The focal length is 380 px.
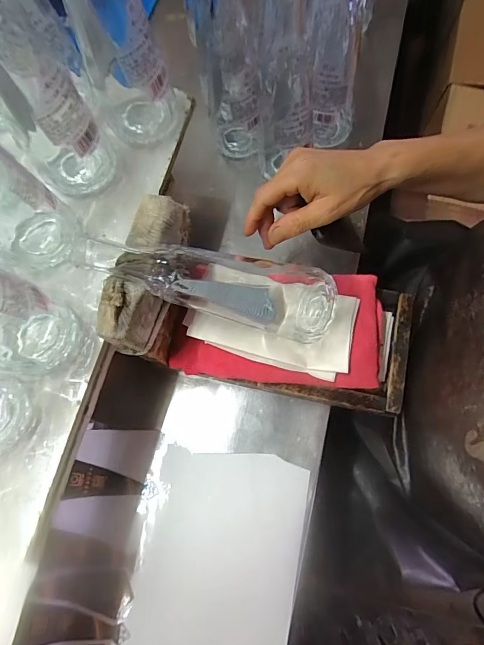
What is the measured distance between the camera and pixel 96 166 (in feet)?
1.14

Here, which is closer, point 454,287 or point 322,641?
point 454,287

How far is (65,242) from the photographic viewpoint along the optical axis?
33.8cm

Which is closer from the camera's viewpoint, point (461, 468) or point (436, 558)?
point (461, 468)

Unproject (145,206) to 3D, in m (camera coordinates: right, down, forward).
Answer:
(-0.078, -0.095, 0.314)

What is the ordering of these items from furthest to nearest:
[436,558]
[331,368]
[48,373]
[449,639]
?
[449,639] > [436,558] > [331,368] > [48,373]

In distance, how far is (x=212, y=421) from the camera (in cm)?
40.2

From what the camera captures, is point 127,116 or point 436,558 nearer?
point 127,116

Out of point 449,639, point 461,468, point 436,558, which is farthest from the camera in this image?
point 449,639

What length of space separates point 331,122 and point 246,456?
1.295ft

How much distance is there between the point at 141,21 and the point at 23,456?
13.23 inches

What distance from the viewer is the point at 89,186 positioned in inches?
13.65

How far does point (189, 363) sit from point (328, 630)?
0.68 meters

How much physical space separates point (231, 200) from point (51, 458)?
34.5 centimetres

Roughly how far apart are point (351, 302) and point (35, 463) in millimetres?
302

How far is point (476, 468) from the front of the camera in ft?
0.72

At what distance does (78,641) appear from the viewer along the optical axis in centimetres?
35.4

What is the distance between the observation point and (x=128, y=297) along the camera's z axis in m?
0.29

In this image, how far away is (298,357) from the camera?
364 millimetres

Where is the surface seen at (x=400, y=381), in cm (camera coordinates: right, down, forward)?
(14.7, 5.5, 35.7)

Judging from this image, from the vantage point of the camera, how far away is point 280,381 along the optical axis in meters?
0.36

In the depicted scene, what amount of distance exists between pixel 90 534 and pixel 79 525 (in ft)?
0.04

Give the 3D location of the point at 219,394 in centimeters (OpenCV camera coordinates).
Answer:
(-2.4, 7.6, 40.8)
